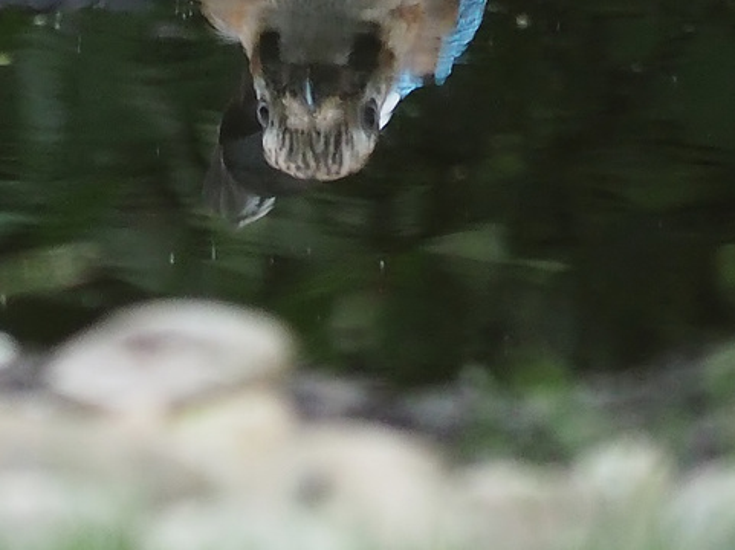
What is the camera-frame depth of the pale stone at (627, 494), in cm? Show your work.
Edge pixels: (568, 482), (672, 482)
Real size across the line of sight ≈ 9.3 cm
Apparent size = 672 - 568 = 104 px
Focal length ≈ 5360 px
Depth = focal length × real size / apparent size = 5360 × 9.3 / 104 = 479.3 cm
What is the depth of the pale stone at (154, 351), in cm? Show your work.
Edge pixels: (51, 390), (277, 320)
Real size across the line of sight ≈ 24.5 cm
Apparent size = √((277 - 51)² + (390 - 320)²) = 237 px
Depth = focal length × real size / apparent size = 5360 × 24.5 / 237 = 554.1 cm
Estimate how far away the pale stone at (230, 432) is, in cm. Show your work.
Edge pixels: (162, 430), (298, 430)
Real size across the line of sight ≈ 13.0 cm
Apparent size = 298 - 162 = 136 px
Depth = focal length × real size / apparent size = 5360 × 13.0 / 136 = 512.4 cm
